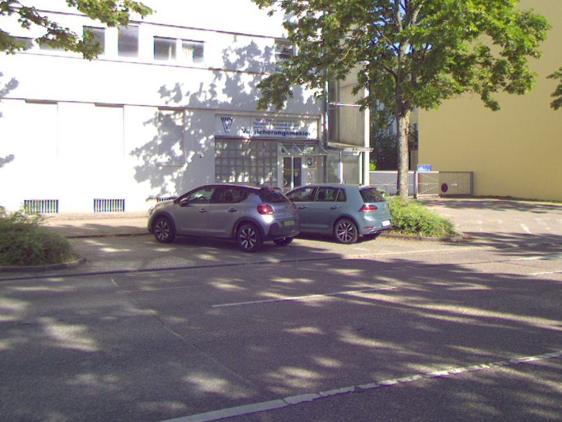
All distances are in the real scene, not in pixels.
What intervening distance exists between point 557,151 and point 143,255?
28795mm

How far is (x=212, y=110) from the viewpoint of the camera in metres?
21.1

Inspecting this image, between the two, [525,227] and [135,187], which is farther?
[135,187]

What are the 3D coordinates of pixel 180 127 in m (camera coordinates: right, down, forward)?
(-3.77, -3.01, 20.47)

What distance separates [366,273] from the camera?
935 centimetres

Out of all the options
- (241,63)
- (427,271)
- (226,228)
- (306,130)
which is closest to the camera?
(427,271)

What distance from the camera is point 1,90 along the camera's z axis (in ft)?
57.3

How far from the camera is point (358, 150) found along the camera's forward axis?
24252 mm

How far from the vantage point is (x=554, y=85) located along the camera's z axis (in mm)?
26554

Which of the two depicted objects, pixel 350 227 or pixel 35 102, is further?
pixel 35 102

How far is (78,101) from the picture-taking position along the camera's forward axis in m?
18.7

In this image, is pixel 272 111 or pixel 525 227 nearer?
pixel 525 227

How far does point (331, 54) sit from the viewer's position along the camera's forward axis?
16.7 metres

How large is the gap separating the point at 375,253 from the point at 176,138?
10.8m

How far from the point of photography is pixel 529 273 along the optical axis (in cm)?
933

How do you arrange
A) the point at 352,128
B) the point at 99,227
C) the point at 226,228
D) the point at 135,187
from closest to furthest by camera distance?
the point at 226,228 < the point at 99,227 < the point at 135,187 < the point at 352,128

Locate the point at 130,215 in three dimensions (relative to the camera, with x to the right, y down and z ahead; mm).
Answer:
(-5160, 149, 18831)

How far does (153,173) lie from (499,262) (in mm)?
13037

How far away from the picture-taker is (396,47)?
1625cm

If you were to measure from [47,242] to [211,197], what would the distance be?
388cm

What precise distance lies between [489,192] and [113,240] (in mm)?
28875

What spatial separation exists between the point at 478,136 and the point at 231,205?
29.4 metres

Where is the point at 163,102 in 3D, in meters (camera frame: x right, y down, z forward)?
(-4.37, -3.85, 20.15)
